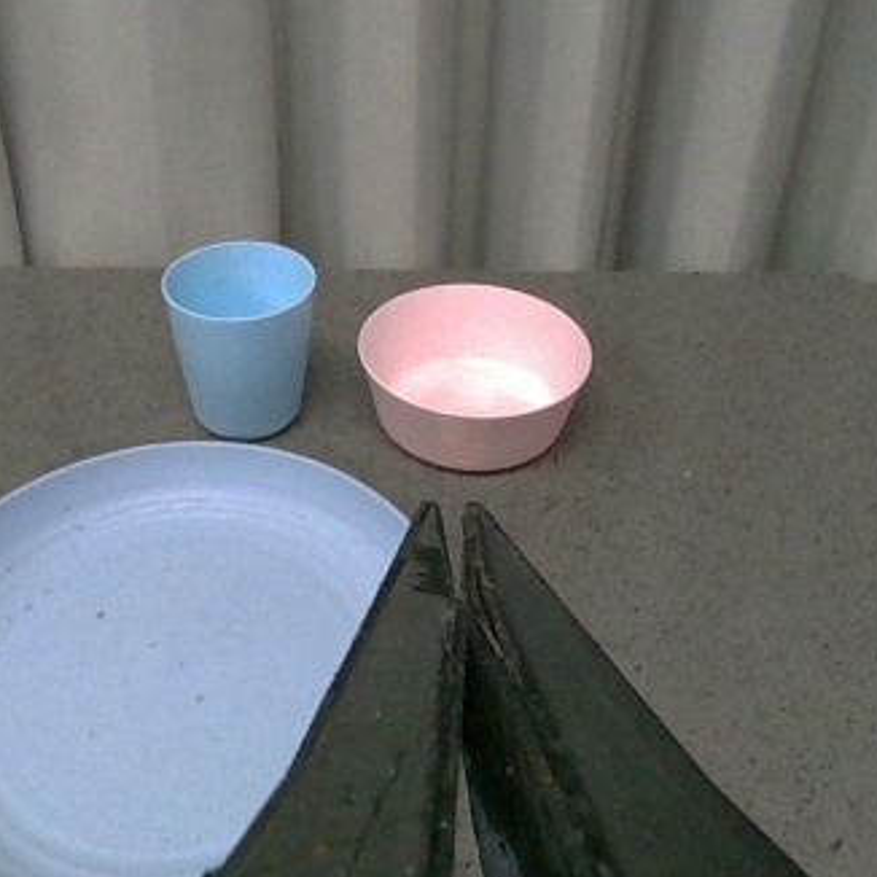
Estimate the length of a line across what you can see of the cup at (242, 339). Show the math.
Physical span ≈ 6.6 cm
Edges: (173, 332), (306, 346)
Span in the image = sqrt((306 - 173)^2 + (346 - 332)^2) = 134 px
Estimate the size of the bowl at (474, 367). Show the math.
Physical span ≈ 11.4 cm
Edges: (369, 376), (587, 376)
Span in the image = 587 - 369 = 218 px
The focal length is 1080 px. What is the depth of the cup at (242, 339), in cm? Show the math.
Depth = focal length * physical span / span in the image = 1080 * 6.6 / 134 = 53.2 cm
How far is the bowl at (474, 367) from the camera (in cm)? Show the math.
Depth = focal length * physical span / span in the image = 1080 * 11.4 / 218 = 56.5 cm
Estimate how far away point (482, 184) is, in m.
0.720
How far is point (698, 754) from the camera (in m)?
0.394
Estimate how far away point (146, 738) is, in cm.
39.6
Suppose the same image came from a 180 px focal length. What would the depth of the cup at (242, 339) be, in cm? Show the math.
Depth = focal length * physical span / span in the image = 180 * 6.6 / 134 = 8.9 cm
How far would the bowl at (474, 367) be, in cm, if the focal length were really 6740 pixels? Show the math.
Depth = focal length * physical span / span in the image = 6740 * 11.4 / 218 = 352.5 cm
